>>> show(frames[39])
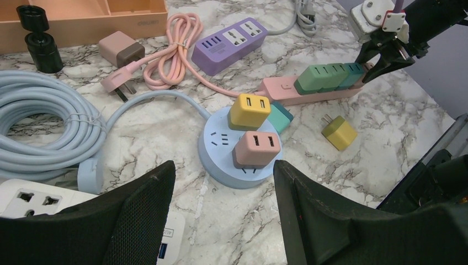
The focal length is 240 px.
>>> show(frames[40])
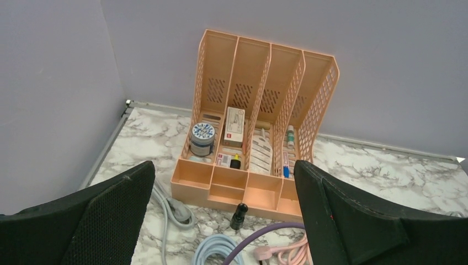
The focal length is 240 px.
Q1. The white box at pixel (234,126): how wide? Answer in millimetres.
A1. 51 mm

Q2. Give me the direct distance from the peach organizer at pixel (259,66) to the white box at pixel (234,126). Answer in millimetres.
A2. 180 mm

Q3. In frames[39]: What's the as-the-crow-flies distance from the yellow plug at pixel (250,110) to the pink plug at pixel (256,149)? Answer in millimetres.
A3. 51 mm

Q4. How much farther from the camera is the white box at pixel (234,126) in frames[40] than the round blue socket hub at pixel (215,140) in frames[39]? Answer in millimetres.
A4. 399 mm

